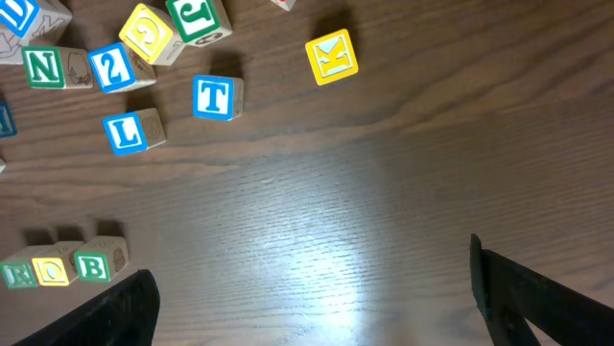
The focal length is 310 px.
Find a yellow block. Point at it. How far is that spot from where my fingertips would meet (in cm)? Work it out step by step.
Where the fingertips would meet: pixel (303, 286), depth ≈ 9.5 cm
Yellow block: pixel (146, 34), depth ≈ 22.0 cm
Forward = object depth - fingertip depth = 22.0 - 9.5 = 12.5 cm
Right of the fingertips ≈ -11.2 cm
Down from the fingertips ≈ -13.3 cm
Total distance = √(forward² + right² + down²) = √(12.5² + (-11.2)² + (-13.3)²) = 21.4 cm
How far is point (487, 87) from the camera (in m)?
0.243
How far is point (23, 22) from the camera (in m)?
0.223
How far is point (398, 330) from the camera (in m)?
0.314
